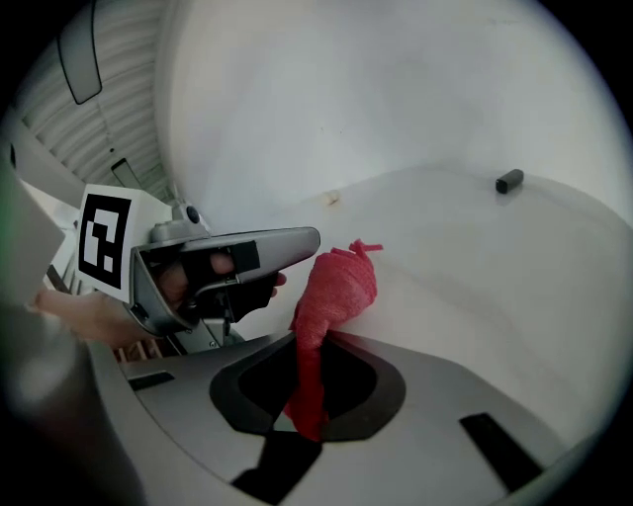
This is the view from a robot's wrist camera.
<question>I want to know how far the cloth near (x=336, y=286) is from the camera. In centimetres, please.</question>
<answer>Roughly 10.2 cm.</answer>
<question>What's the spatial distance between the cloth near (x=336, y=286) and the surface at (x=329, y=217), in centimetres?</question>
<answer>Close to 30.4 cm.</answer>
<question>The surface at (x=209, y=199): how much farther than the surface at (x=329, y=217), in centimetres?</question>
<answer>By about 61.1 cm.</answer>
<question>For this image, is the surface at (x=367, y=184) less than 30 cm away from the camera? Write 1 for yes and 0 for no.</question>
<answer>0</answer>
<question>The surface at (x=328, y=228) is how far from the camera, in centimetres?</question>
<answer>It's about 33.8 cm away.</answer>
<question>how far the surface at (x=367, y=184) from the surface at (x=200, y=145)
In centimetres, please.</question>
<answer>~120.9 cm</answer>
